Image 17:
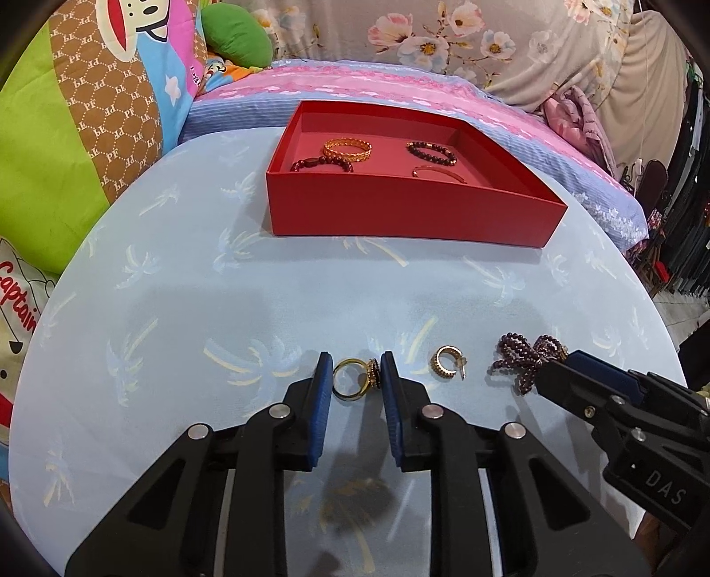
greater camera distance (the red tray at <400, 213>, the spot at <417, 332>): The red tray at <400, 213>
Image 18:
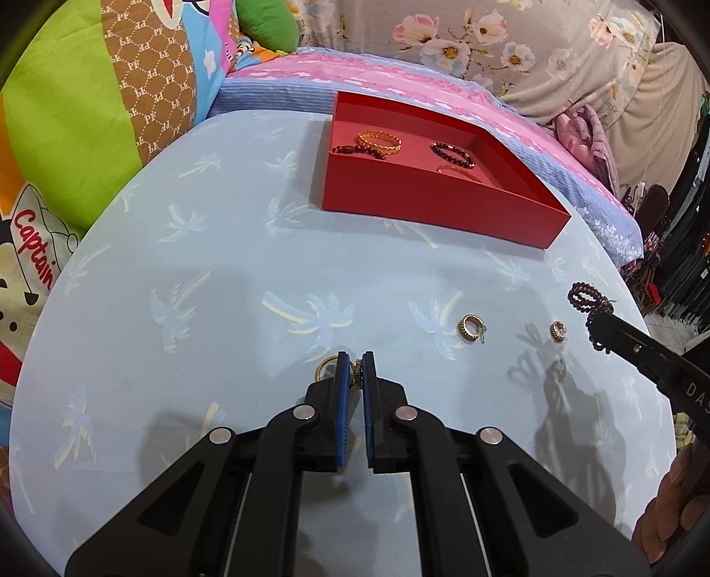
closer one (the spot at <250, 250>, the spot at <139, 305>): The spot at <139, 305>
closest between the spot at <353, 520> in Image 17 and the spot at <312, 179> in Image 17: The spot at <353, 520> in Image 17
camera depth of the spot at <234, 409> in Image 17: 0.107 metres
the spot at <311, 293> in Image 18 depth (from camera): 0.156 metres
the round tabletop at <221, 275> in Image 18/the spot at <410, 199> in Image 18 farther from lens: The spot at <410, 199> in Image 18
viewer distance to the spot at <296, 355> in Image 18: 0.131 metres
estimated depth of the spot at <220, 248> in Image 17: 0.171 metres
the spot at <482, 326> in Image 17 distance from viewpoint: 0.151 metres
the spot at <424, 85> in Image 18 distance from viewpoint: 0.639 metres
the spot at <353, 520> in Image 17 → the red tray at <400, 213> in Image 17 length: 0.175 metres
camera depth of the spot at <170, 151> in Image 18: 0.235 metres
